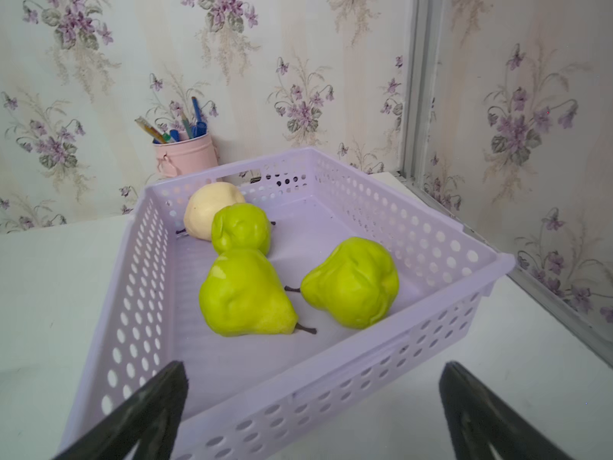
Would the spot at 532,206 be farther from the viewpoint than the spot at 579,73? Write 1 for yes and 0 for no. 1
How far is it from the spot at 427,437 over to the spot at 435,340 in mm? Roughly 57 millimeters
Which is farther out, the spot at 483,317 or the spot at 195,407? The spot at 483,317
Depth check: which is nearer the camera, the spot at 427,437 or the spot at 130,410? The spot at 130,410
How far away from the viewer does the spot at 435,340 sit in mm? Roughly 190 millimeters
Using depth, how far is the spot at 483,317 from the spot at 532,206 in mm? Roughly 175 millimeters
